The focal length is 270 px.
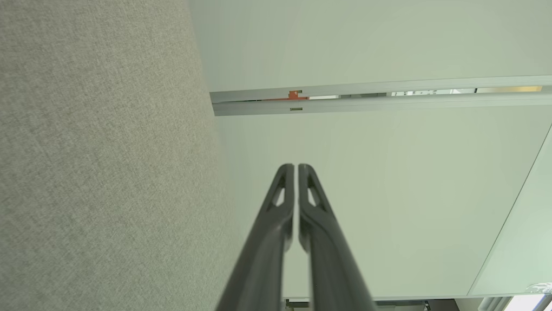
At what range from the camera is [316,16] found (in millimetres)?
632

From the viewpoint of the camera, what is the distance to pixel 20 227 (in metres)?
0.139

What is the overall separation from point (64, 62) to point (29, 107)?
0.039 meters

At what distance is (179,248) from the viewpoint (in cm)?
28.9

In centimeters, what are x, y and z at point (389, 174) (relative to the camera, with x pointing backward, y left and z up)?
(-85.1, -37.6, -6.3)

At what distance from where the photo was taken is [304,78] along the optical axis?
713mm

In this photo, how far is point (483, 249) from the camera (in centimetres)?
98.9

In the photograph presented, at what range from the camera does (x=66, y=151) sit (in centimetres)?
16.6

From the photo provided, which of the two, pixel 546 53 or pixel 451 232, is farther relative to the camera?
pixel 451 232

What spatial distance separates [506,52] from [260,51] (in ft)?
2.044

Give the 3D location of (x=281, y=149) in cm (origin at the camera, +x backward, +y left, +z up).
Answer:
(-83.2, -1.8, 2.0)

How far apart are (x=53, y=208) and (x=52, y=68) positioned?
8.4cm

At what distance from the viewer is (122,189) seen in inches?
8.31

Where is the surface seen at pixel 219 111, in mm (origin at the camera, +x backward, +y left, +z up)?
(-784, 163, 129)

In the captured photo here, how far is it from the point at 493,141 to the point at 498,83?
0.193 meters

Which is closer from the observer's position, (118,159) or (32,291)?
(32,291)

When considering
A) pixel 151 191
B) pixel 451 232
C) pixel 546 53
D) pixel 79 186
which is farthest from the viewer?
pixel 451 232

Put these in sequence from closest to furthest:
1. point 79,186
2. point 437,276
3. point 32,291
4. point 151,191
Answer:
point 32,291
point 79,186
point 151,191
point 437,276

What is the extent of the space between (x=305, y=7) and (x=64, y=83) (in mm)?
589

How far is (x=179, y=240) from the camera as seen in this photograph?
29.0cm

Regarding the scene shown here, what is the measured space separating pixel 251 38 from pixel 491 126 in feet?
2.386

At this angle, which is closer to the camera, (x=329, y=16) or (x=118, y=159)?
(x=118, y=159)

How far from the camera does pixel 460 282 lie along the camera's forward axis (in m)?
1.115
